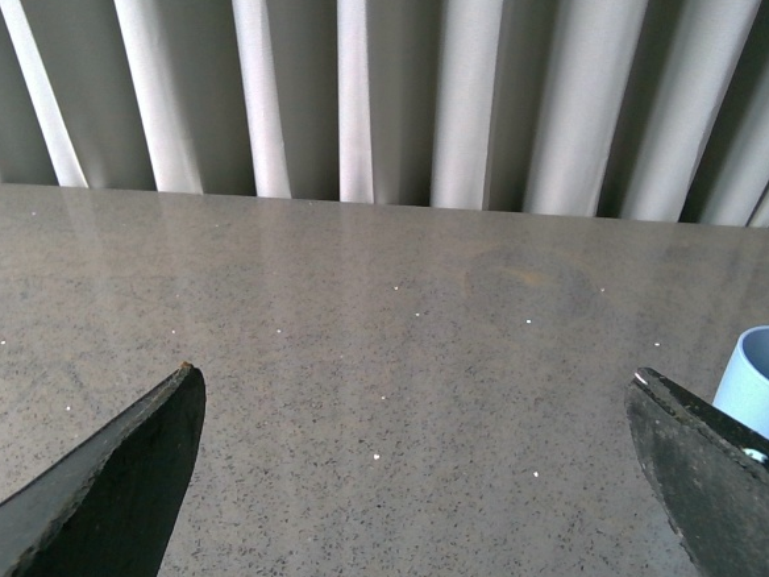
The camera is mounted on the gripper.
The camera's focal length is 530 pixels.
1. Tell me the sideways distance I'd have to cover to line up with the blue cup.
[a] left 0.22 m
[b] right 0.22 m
b
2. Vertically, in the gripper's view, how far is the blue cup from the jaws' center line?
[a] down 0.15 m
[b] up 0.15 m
a
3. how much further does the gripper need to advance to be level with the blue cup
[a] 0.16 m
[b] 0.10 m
a
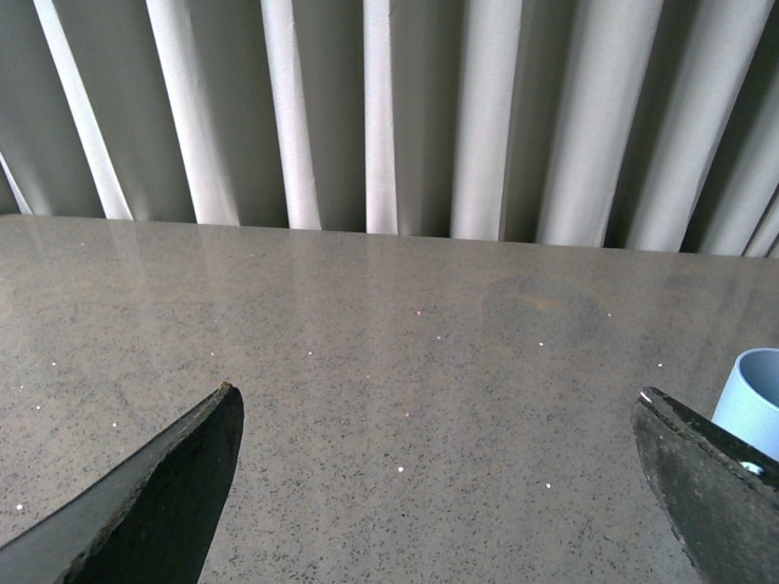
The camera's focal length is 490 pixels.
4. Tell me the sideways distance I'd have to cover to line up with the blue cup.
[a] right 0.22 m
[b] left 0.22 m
a
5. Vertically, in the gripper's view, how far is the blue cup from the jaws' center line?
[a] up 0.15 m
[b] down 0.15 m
b
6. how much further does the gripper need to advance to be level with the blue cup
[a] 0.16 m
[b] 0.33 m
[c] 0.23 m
a
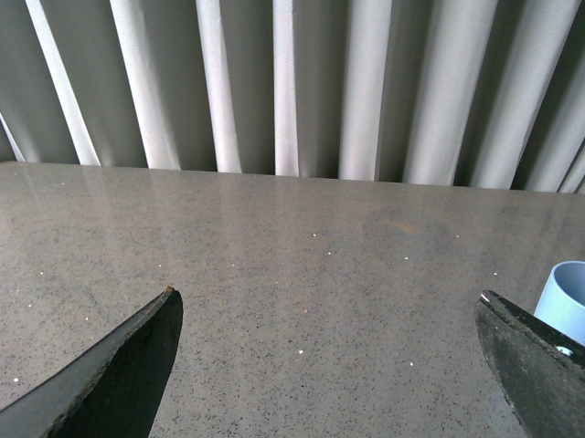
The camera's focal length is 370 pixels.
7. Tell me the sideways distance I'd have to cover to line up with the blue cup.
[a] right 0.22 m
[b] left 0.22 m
a
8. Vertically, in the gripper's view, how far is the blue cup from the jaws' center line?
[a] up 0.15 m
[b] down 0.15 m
b
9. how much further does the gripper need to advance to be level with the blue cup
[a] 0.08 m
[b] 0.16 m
b
